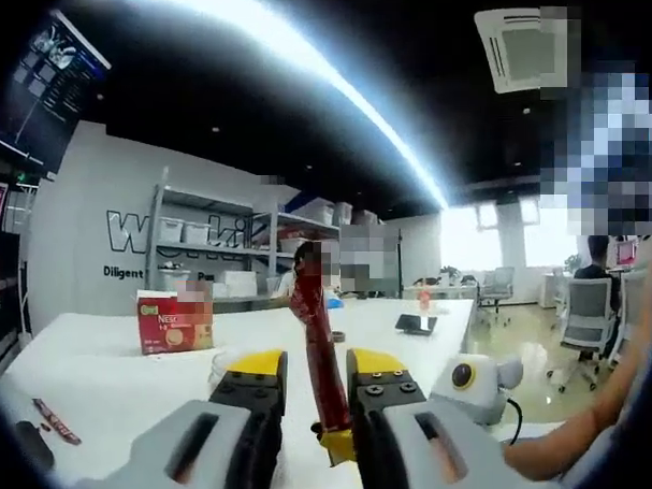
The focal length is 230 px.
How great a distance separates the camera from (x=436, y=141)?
2.692 meters

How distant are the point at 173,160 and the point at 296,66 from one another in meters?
2.006

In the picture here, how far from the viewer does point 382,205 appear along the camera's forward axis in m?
5.238

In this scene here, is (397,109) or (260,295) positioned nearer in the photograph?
(397,109)

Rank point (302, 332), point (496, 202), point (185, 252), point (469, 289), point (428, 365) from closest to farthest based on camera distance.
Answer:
point (428, 365) → point (302, 332) → point (185, 252) → point (469, 289) → point (496, 202)

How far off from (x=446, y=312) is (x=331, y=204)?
3.509 m

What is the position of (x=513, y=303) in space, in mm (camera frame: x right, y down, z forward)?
(4378, 1361, 3766)

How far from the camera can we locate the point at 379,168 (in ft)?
11.676

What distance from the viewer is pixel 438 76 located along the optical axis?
1.552 metres

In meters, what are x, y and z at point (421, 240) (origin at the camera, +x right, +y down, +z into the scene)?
(2.376, -0.109, 5.283)

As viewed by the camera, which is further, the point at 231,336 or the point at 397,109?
the point at 397,109

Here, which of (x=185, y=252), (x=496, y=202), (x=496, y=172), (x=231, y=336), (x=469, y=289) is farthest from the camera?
(x=496, y=202)

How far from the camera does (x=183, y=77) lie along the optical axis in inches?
54.99

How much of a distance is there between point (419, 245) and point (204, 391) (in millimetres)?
5583

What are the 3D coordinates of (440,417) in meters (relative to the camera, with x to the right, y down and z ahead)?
(0.035, 0.052, 0.046)

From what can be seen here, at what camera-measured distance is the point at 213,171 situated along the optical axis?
2855 millimetres

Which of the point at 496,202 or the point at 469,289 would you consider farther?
the point at 496,202

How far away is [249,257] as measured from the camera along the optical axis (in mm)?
3211

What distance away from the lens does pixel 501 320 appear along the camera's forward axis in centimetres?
311.9

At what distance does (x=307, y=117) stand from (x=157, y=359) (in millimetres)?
2637

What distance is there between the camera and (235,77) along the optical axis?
63.11 inches

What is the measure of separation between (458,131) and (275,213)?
2719 millimetres

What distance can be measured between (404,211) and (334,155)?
298.5 centimetres
